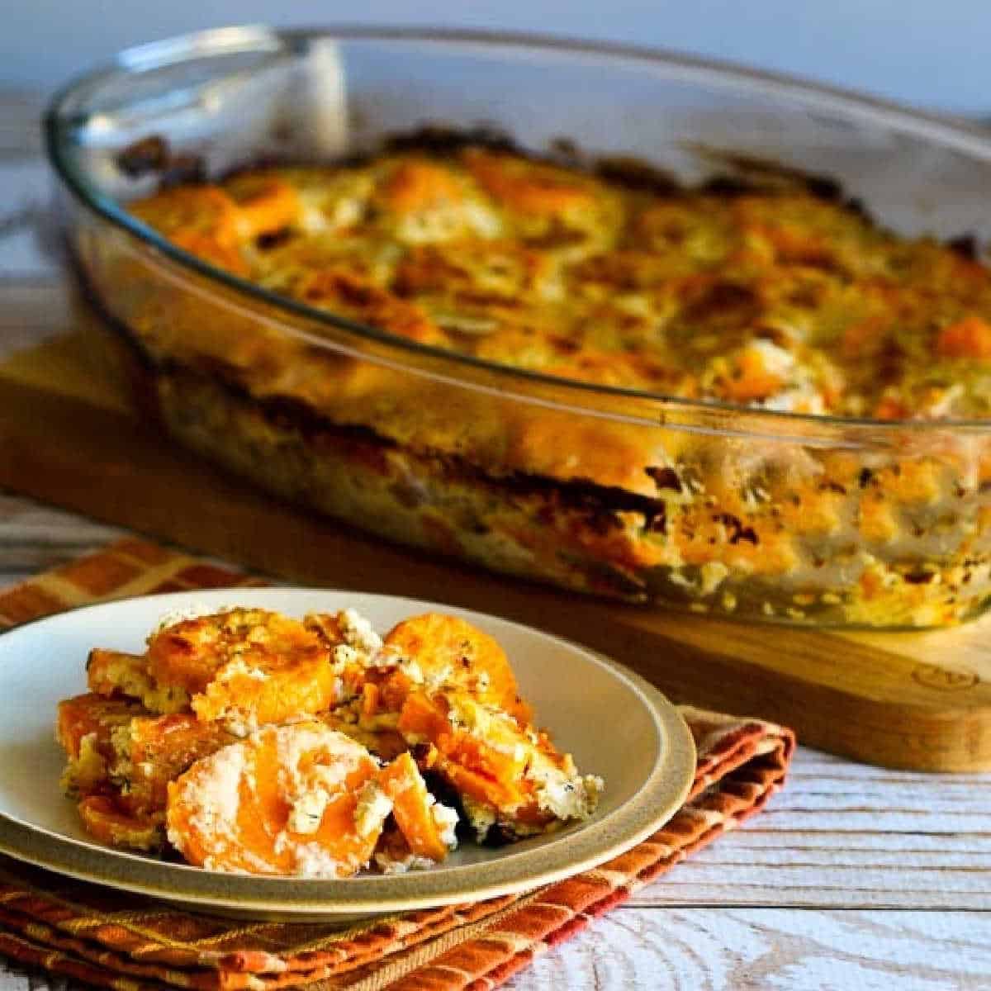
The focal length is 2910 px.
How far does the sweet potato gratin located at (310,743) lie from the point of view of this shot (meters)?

0.688 m, roughly.

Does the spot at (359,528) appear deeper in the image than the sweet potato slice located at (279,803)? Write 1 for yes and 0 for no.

1

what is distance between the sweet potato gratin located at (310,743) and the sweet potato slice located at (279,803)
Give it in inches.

Looks like 0.7 in.

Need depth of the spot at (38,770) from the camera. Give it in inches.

28.6 in or so.

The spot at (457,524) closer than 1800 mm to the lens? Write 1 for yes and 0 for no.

1

